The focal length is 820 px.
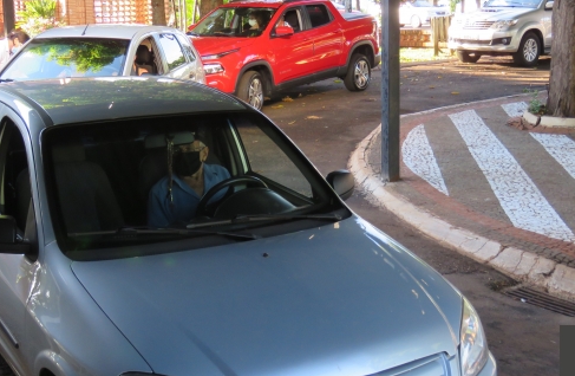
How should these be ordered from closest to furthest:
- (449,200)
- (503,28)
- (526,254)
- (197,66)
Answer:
(526,254) → (449,200) → (197,66) → (503,28)

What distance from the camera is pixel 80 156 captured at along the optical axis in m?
3.94

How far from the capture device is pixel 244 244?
3744 mm

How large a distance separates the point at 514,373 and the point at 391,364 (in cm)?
201

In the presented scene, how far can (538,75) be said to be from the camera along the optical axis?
18479 millimetres

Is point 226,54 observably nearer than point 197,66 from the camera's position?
No

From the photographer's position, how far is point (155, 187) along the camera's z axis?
4075mm

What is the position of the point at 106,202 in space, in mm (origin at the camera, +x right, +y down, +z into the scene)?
(-855, 69, 3871)

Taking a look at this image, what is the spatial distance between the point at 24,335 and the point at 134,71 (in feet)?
20.6

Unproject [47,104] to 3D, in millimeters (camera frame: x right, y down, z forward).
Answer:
(-1243, -432, 4223)

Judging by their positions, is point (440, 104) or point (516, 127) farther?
point (440, 104)

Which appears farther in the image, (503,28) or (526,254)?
(503,28)

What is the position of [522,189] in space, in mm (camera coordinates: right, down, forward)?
(2461, 18, 8544)

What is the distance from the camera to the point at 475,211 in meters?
7.83

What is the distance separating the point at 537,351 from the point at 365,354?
2.43 m

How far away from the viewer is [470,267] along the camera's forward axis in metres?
6.63

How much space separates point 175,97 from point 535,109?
8629 mm

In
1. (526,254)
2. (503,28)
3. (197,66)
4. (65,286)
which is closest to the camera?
(65,286)

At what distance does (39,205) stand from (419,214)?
4777 mm

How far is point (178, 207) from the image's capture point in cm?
408

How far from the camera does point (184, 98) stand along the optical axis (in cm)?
449

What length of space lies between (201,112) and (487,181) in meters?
5.32

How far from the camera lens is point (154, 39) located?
1014cm
